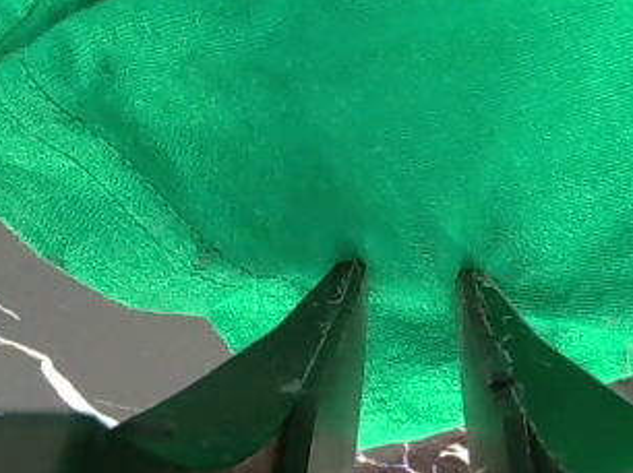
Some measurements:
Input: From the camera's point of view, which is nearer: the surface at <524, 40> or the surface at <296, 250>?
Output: The surface at <524, 40> is closer to the camera.
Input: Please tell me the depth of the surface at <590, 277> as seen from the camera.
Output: I'd estimate 13.0 cm.
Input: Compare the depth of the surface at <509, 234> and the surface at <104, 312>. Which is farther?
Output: The surface at <104, 312>, I'd say.
